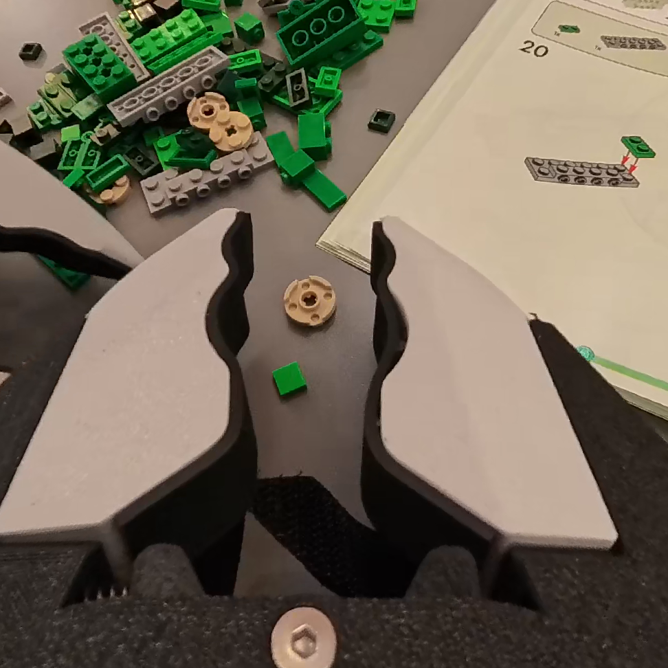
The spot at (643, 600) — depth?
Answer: 2.4 inches
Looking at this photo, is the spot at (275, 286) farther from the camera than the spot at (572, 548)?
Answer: yes
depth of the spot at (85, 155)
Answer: 7.9 inches
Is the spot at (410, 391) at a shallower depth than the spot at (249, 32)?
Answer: yes
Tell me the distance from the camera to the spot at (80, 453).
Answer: 2.8 inches
